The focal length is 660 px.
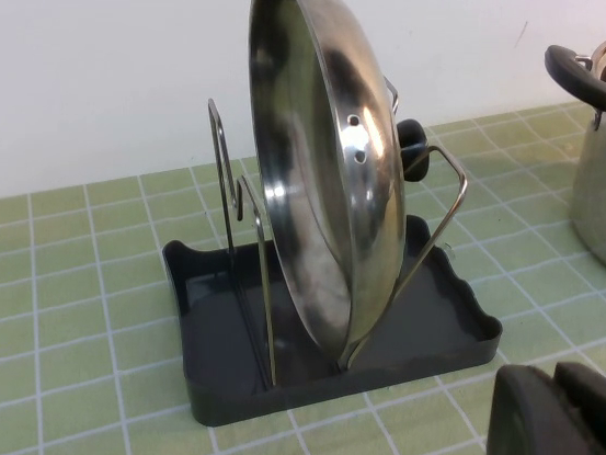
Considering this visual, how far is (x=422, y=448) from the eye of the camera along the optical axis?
372 millimetres

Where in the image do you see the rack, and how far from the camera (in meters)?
(221, 336), 0.445 meters

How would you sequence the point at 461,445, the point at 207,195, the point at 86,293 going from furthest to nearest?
the point at 207,195
the point at 86,293
the point at 461,445

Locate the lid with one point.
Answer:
(327, 182)

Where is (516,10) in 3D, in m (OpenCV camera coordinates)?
(0.195, -0.199, 0.623)

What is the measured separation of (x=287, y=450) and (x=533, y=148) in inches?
15.85

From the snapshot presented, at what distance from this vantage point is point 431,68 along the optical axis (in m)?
0.630

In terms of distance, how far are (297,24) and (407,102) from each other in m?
0.278

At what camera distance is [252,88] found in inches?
17.37

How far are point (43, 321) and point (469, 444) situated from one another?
29.0cm

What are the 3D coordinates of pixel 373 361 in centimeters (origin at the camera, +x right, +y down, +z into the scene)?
(4.5, 8.6, 42.3)

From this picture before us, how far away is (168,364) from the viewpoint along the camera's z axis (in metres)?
0.422

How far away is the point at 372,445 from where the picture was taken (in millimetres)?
373

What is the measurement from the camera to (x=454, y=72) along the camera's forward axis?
0.641 meters

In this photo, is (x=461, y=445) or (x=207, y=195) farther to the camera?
(x=207, y=195)

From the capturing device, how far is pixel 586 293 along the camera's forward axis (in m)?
0.475

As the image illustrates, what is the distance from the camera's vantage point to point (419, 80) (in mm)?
633

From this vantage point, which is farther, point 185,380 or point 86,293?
point 86,293

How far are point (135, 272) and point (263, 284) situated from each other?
11.6 centimetres
